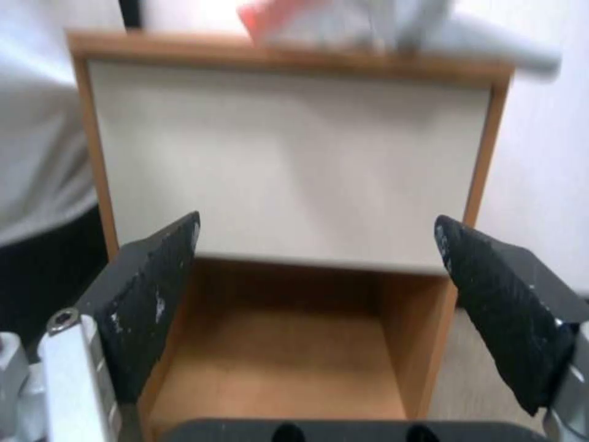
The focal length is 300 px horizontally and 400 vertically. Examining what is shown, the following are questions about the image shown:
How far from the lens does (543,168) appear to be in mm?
583

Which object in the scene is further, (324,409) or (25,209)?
(324,409)

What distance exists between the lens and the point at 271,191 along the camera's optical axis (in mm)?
281

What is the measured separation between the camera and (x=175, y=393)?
0.446 meters

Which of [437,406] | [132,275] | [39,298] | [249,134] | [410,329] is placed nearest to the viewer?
[132,275]

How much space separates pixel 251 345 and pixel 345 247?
0.965ft

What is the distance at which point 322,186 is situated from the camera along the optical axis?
27.7 centimetres

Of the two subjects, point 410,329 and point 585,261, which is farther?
point 585,261

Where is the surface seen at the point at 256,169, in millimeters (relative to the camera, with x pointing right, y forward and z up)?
(-34, 275, 36)

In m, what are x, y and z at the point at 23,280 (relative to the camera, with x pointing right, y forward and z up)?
(-0.278, 0.304, -0.046)

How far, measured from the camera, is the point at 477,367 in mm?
598

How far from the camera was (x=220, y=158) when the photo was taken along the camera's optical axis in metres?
0.273

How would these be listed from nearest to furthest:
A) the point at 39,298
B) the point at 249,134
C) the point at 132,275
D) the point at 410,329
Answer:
the point at 132,275 < the point at 249,134 < the point at 39,298 < the point at 410,329

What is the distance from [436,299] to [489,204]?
14.49 inches

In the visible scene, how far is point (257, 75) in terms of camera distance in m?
0.247

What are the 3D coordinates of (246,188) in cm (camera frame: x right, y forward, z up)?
(-4.5, 28.2, 2.3)

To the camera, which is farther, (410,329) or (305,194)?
(410,329)

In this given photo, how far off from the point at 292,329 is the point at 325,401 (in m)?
0.128

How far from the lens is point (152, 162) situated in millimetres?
280

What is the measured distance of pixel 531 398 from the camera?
79 millimetres

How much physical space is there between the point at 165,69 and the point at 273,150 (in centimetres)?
10.4

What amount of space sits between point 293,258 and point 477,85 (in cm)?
19.8

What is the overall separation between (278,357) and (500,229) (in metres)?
0.506
